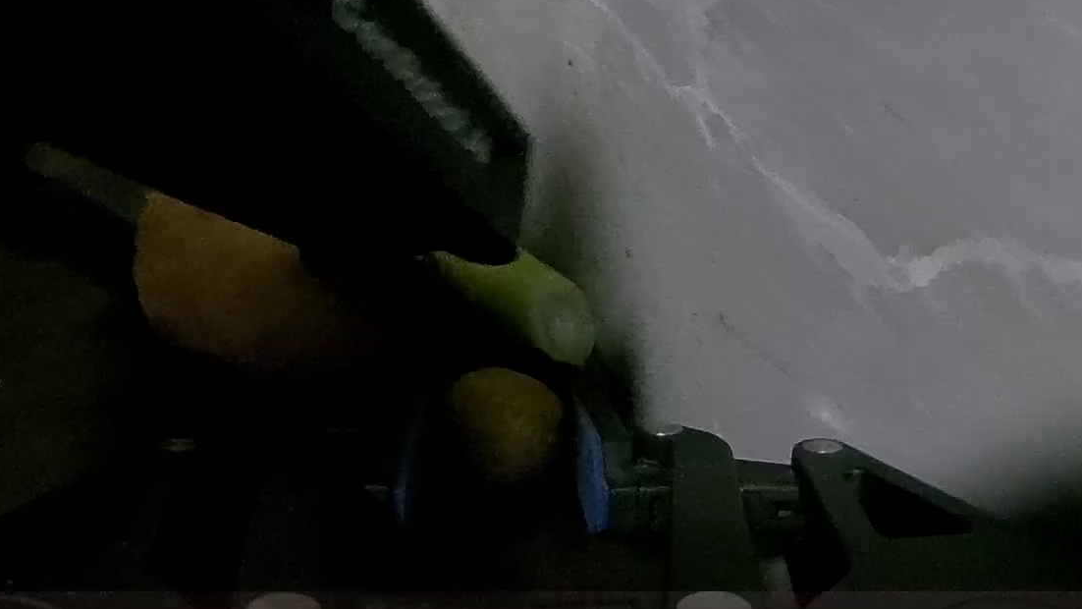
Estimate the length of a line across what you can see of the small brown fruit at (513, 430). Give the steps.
Physical size: about 2.5 cm
Edge pixels: (495, 368), (529, 482)
Size in the image = sqrt((529 - 495)^2 + (482 - 368)^2) = 119 px
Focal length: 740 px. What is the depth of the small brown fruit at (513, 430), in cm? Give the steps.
Depth = focal length * physical size / size in the image = 740 * 2.5 / 119 = 15.5 cm
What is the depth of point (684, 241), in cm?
14.0
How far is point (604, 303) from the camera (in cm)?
18.0
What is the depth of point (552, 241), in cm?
19.9
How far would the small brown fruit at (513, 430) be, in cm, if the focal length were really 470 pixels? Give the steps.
Depth = focal length * physical size / size in the image = 470 * 2.5 / 119 = 9.9 cm
